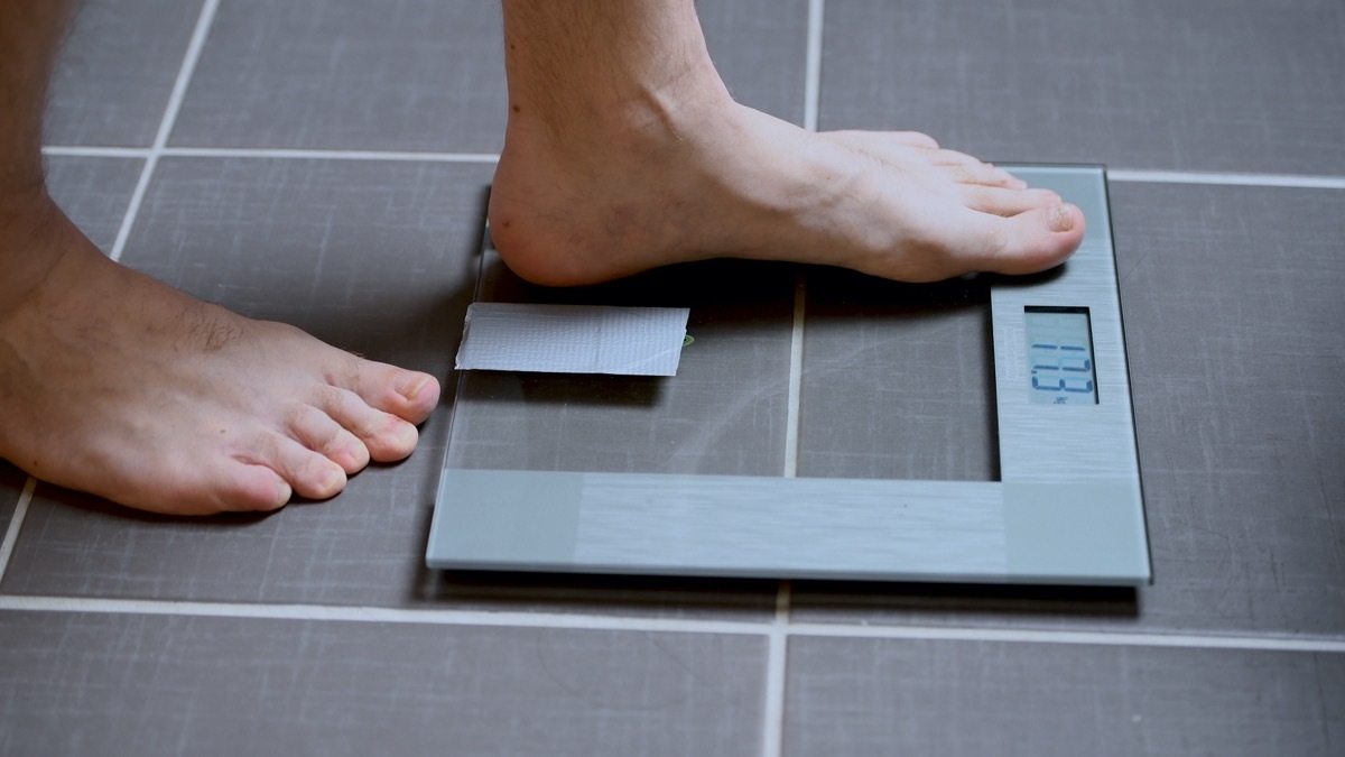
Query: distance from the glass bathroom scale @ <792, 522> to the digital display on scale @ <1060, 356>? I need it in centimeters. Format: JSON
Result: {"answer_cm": 15.1}
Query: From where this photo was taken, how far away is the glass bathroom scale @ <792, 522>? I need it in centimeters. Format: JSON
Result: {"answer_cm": 84.3}
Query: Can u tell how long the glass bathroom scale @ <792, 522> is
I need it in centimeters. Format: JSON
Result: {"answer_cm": 29.8}
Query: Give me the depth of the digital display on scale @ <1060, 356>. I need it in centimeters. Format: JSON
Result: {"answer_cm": 89.7}
